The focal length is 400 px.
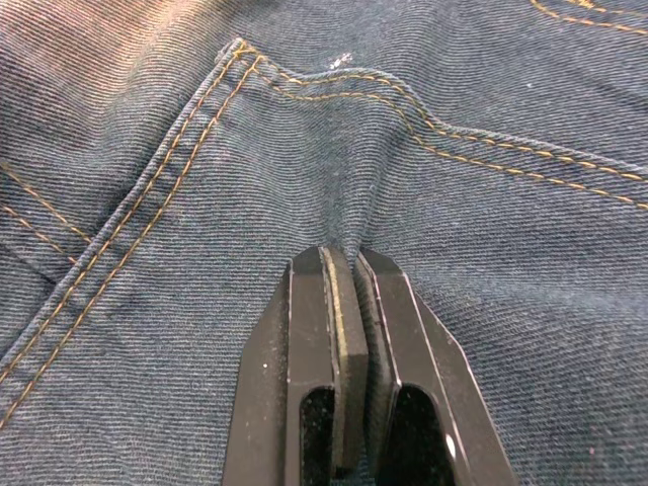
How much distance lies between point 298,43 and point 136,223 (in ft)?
0.24

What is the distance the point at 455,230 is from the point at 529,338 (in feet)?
0.10

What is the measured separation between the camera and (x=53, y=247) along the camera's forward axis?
0.324 feet

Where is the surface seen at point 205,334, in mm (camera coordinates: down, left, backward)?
(22, 28, -95)

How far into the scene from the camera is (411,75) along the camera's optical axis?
110 mm

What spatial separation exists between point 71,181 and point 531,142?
118 millimetres

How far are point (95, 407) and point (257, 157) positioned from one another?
0.238 ft

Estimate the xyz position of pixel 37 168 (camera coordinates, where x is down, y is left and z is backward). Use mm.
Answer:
(-19, 74, -103)

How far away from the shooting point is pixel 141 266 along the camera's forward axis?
0.326 ft

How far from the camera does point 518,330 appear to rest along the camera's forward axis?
8.0cm

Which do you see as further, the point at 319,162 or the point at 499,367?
the point at 319,162

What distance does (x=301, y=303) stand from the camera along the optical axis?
0.228 ft

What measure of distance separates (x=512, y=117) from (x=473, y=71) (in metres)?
0.02

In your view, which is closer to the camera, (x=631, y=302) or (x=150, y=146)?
(x=631, y=302)

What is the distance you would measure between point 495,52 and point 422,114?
0.04m

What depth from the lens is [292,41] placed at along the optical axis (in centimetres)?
12.7

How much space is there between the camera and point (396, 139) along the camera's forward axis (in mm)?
105

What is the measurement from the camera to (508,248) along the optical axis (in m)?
0.09

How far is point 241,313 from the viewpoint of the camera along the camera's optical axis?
0.10 metres

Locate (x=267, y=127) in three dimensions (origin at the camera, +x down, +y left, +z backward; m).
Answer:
(-0.033, 0.016, -0.116)

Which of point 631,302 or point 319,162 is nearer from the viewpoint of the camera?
point 631,302
